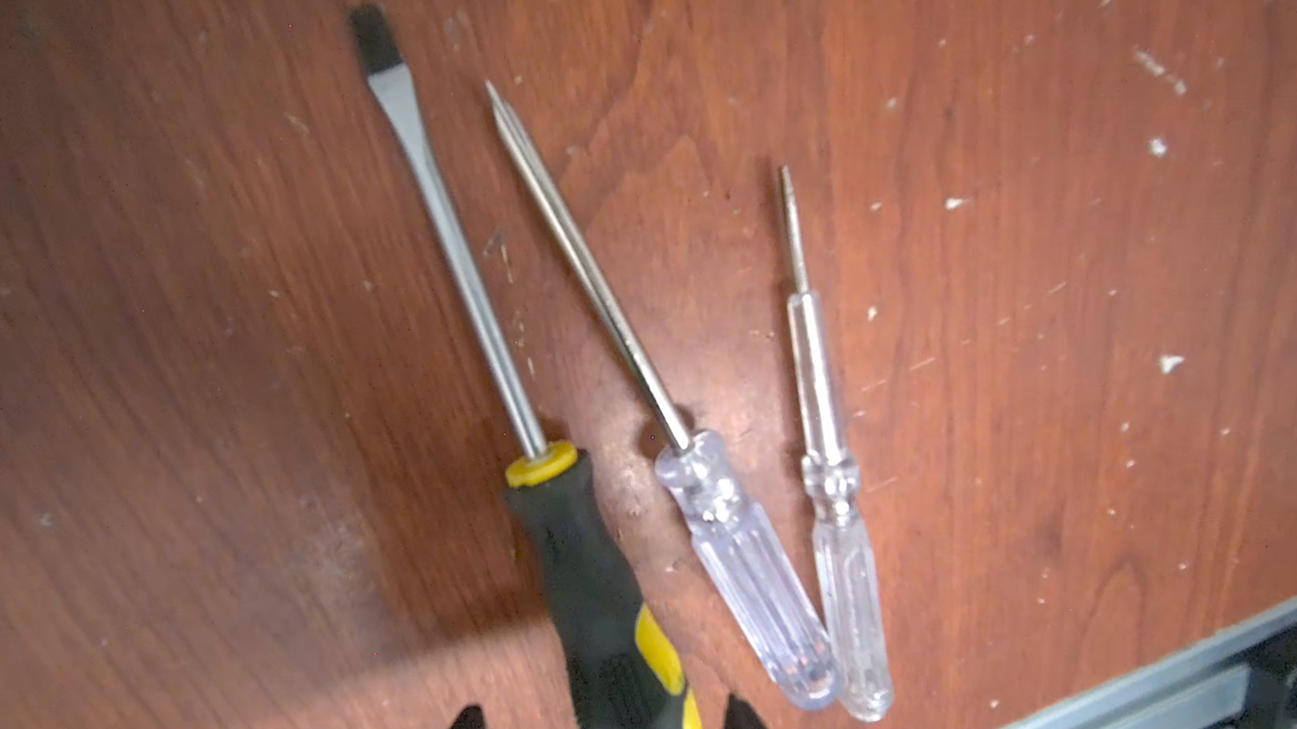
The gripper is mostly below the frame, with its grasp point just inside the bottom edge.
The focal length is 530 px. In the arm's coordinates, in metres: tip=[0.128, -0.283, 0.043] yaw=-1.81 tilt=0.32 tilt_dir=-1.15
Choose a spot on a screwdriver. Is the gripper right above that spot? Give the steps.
Screwdriver: at (734, 539)
Spot straight below the gripper: (600, 674)
Offset right in the image ≈ 0.033 m
Offset up in the image ≈ 0.018 m
Image right, in the arm's axes = (cos(yaw), sin(yaw)) = (cos(-1.81), sin(-1.81)) = (-0.237, -0.972)
Image up, in the arm's axes = (-sin(yaw), cos(yaw)) = (0.972, -0.237)
Move = offset right · image right + offset up · image up = 0.033 · (-0.237, -0.972) + 0.018 · (0.972, -0.237) = (0.010, -0.036) m
Goal = tip + move = (0.128, -0.283) + (0.010, -0.036) = (0.138, -0.319) m
Length of the move = √(0.010² + (-0.036)²) = 0.037 m
Lined up (within 0.02 m)? 0.037 ≥ 0.02, so no
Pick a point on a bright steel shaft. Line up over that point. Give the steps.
Bright steel shaft: at (513, 135)
Spot straight below the gripper: (600, 674)
Offset right in the image ≈ -0.010 m
Offset up in the image ≈ 0.093 m
Image right, in the arm's axes = (cos(yaw), sin(yaw)) = (cos(-1.81), sin(-1.81)) = (-0.237, -0.972)
Image up, in the arm's axes = (-sin(yaw), cos(yaw)) = (0.972, -0.237)
Move = offset right · image right + offset up · image up = -0.010 · (-0.237, -0.972) + 0.093 · (0.972, -0.237) = (0.093, -0.012) m
Goal = tip + move = (0.128, -0.283) + (0.093, -0.012) = (0.221, -0.295) m
Length of the move = √(0.093² + (-0.012)²) = 0.094 m
Lined up before moving (within 0.02 m)? 0.094 ≥ 0.02, so no
